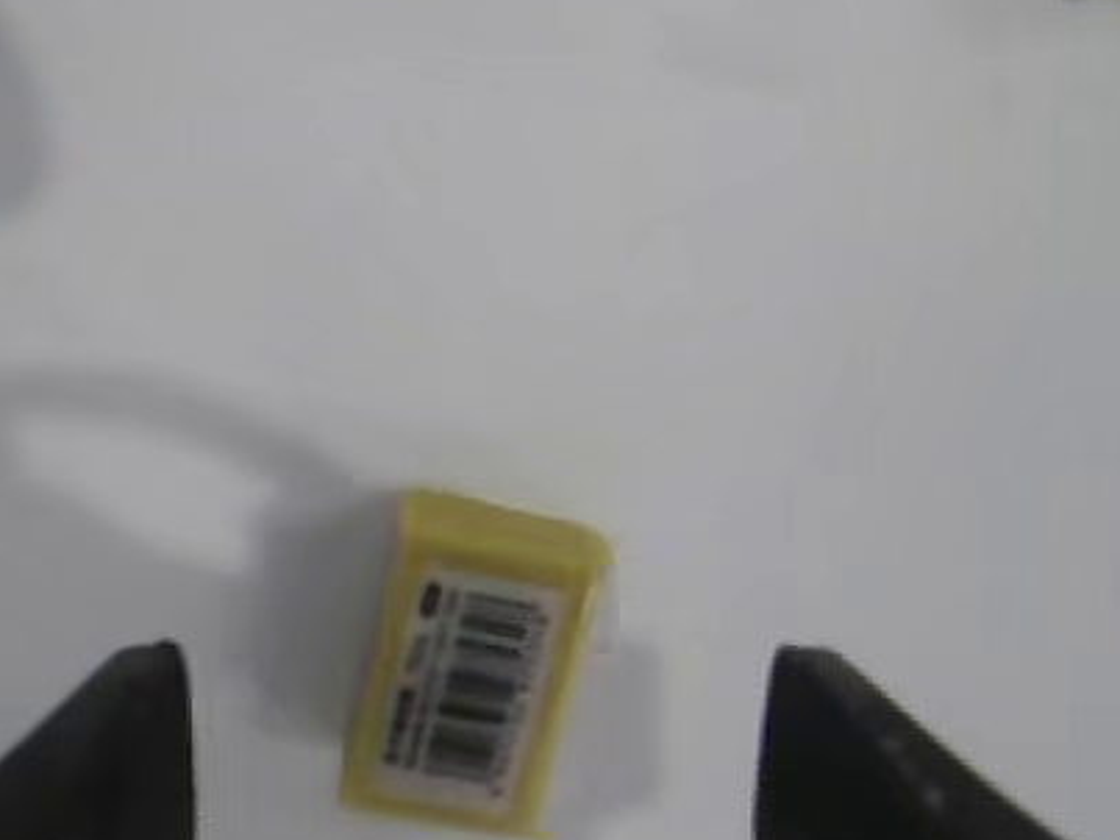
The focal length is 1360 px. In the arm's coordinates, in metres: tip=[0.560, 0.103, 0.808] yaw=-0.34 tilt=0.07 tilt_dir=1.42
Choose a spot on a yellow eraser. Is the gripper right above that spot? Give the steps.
Yellow eraser: pixel (471, 660)
Going straight down, the gripper lands at: (472, 663)
Error right in the image ~ 0.000 m
Error up in the image ~ 0.000 m
Image right, in the arm's axes = (cos(yaw), sin(yaw)) = (cos(-0.34), sin(-0.34)) = (0.943, -0.333)
Image up, in the arm's axes = (-sin(yaw), cos(yaw)) = (0.333, 0.943)
Move = error right * image right + error up * image up = 0.000 * (0.943, -0.333) + 0.000 * (0.333, 0.943) = (0.000, 0.000) m
Goal = tip + move = (0.560, 0.103) + (0.000, 0.000) = (0.560, 0.103) m
Distance to move = sqrt(0.000**2 + 0.000**2) = 0.000 m
Lined up (within 0.02 m)? 0.000 < 0.02, so yes
